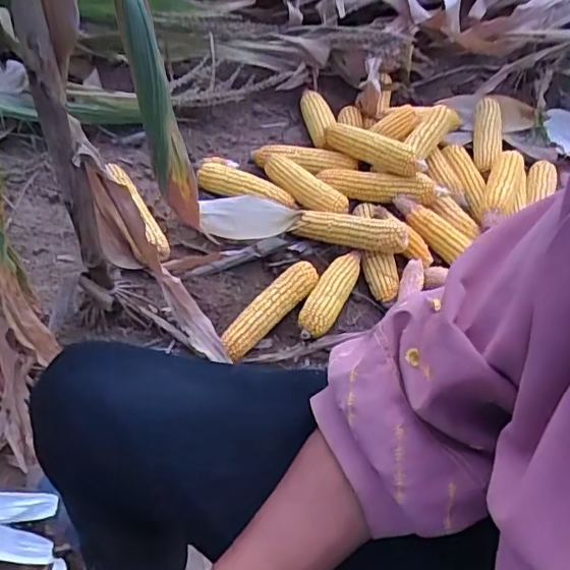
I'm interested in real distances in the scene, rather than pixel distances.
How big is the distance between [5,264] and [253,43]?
2.724 ft

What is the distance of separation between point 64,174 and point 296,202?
44.4cm

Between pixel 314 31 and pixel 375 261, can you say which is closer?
pixel 375 261

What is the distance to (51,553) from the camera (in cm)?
72.5

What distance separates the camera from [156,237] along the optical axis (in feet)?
3.261

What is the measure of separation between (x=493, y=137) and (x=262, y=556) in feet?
3.502

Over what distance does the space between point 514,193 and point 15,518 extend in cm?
96.0

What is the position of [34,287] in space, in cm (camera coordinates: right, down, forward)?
(-41.7, 0.4, 97.2)

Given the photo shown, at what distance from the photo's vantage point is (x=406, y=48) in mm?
1284

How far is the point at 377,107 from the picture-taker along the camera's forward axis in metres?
1.170

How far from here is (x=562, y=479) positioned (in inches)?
8.98

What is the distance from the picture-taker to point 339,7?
3.984 ft

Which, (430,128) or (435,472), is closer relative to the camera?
(435,472)

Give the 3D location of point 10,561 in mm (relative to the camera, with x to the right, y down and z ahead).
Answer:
(-335, 337, 713)

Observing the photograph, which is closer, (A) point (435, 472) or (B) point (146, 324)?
(A) point (435, 472)

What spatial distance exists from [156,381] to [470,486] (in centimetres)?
21.5

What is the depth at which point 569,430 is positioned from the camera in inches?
9.15

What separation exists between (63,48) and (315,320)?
0.508m

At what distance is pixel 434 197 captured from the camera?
3.492 feet

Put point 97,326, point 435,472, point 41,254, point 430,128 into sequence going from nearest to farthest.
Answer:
point 435,472, point 97,326, point 41,254, point 430,128

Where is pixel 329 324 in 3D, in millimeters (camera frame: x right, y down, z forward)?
(69, 61, 917)

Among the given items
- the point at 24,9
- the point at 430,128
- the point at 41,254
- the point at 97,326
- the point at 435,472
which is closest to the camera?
the point at 435,472

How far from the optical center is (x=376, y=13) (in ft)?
4.392
